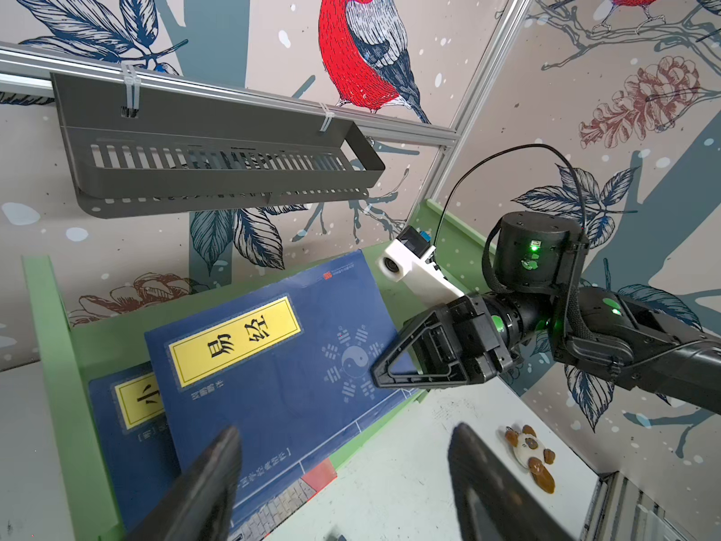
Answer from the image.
wrist-cam fingertip alignment to the black slotted basket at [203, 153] = 18.3 centimeters to the left; 2.9 centimeters up
L/R of the navy book at [262, 365] w.r.t. gripper = left
the black slotted basket camera range = 40.7 centimeters
